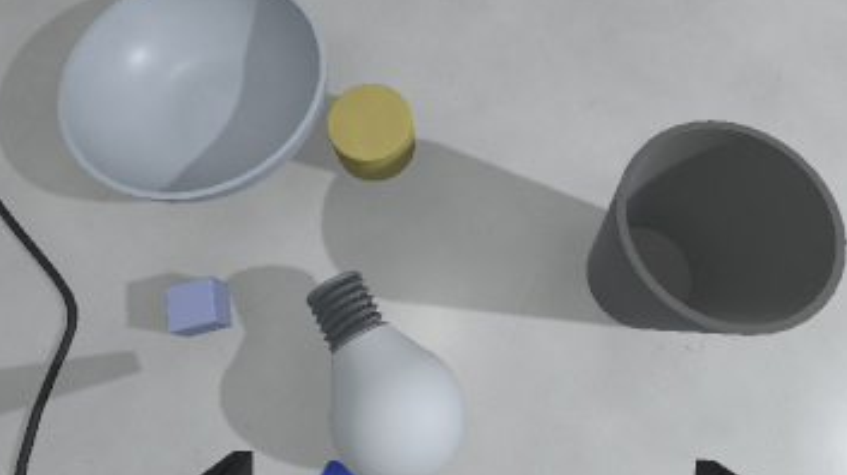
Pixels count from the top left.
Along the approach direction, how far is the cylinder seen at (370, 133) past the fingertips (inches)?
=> Approximately 5.9 in.
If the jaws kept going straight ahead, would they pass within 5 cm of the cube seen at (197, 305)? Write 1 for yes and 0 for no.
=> 0
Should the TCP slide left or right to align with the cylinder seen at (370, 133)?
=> Left.
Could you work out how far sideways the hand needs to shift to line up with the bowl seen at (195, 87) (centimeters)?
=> Left: 13.7 cm.
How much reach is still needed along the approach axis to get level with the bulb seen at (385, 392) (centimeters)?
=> Approximately 8.1 cm.
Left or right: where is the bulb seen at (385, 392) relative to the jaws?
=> Left.
